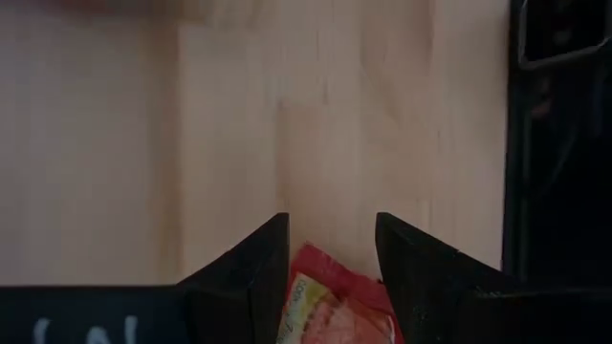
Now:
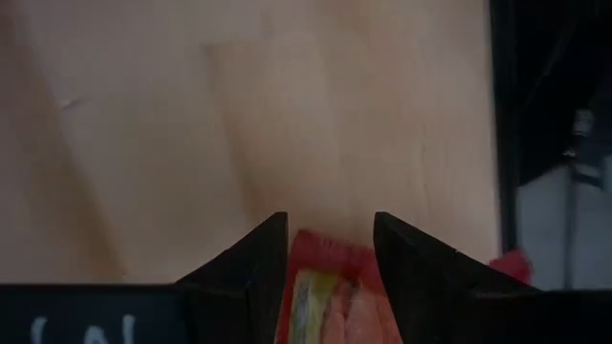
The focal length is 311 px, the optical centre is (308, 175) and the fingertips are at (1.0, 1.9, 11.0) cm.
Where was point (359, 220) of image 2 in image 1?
[363, 254]
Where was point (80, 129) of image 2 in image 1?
[188, 147]
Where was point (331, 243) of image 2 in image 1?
[330, 259]
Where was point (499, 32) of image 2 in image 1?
[515, 137]
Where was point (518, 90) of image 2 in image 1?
[529, 184]
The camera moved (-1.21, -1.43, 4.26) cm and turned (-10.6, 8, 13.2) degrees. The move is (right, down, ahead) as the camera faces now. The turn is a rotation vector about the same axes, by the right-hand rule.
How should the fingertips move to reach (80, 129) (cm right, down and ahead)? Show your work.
Same point in image 1: (188, 147)
Lens distortion: small
With the camera's turn undone = (188, 147) rotated by (10.6, -8, -13.2) degrees = (120, 120)
Parallax in x = 120 - 80 = 40 px
Pixels from centre = 120 - 308 = -188 px
Depth = (focal length · move right - pixels from centre · move ahead) / parallax = (311 · (-1.21) - (-188) · 4.26) / 40 = (-376.31 - (-800.88)) / 40 = 424.57 / 40 = 10.6 cm
Right of the camera = (x - centre x) · depth / focal length = (80 - 308) · 10.6 / 311 = -7.8 cm
Down from the camera = (y - centre y) · depth / focal length = (129 - 175) · 10.6 / 311 = -1.6 cm
Offset = (right, down, depth) - fingertips = (-7.8, -1.6, 10.6) - (1.0, 1.9, 11.0) = (-8.8, -3.5, -0.4) cm
Is that point where the fingertips would close? no
